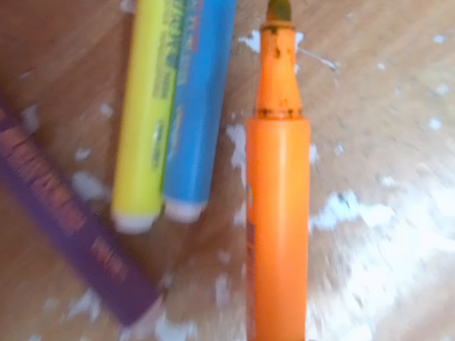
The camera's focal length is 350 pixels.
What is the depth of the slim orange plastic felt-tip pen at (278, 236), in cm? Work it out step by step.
Real span ≈ 1.4 cm
Edge pixels: (247, 236), (308, 237)
Apparent span = √((308 - 247)² + (237 - 236)²) = 61 px
Distance = focal length · real span / apparent span = 350 · 1.4 / 61 = 8.0 cm
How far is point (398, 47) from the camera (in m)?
0.12
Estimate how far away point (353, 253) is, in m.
0.13
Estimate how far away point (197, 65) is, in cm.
10.5
